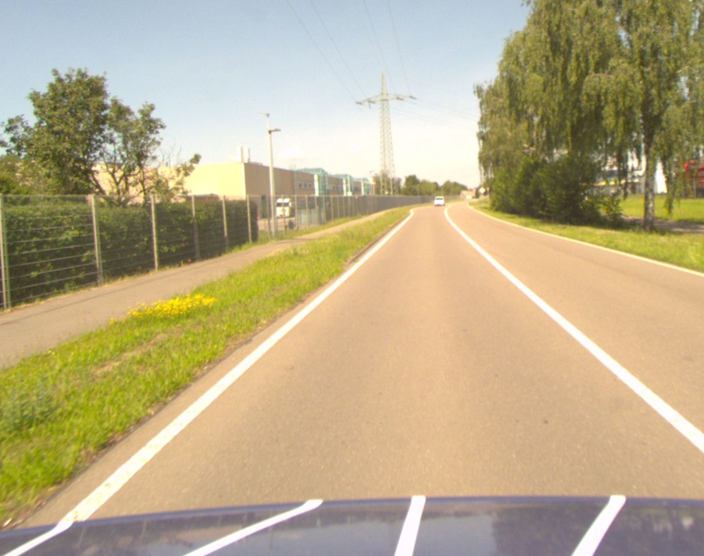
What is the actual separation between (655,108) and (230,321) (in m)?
17.8

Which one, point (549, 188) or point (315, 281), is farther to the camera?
point (549, 188)

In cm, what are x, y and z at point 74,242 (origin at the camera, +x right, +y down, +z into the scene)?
(-567, -82, 1304)

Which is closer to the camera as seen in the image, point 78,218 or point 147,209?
point 78,218

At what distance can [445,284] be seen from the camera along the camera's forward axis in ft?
36.5

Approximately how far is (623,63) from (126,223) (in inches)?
667

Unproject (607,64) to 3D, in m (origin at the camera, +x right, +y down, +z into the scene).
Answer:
(9.64, -7.97, 20.34)

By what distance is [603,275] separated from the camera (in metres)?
11.5

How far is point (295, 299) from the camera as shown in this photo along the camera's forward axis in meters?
10.1

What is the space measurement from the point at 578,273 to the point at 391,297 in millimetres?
4340

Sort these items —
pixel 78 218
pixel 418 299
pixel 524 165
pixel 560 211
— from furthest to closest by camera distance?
pixel 524 165
pixel 560 211
pixel 78 218
pixel 418 299

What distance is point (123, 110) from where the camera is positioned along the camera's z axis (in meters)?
15.0

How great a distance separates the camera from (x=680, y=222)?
2819cm

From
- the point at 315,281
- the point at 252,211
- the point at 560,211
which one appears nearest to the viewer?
the point at 315,281

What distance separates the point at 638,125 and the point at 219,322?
17.6 meters

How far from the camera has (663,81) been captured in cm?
1930

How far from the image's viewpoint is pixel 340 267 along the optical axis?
556 inches

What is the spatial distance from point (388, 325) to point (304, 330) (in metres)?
1.12

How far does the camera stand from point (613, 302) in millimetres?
8750

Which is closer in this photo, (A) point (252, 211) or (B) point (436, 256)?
(B) point (436, 256)

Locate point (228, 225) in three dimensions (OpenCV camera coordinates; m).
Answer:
(-4.03, -1.86, 20.54)

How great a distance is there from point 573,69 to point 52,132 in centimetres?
1632

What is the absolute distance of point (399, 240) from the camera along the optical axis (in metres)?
23.1
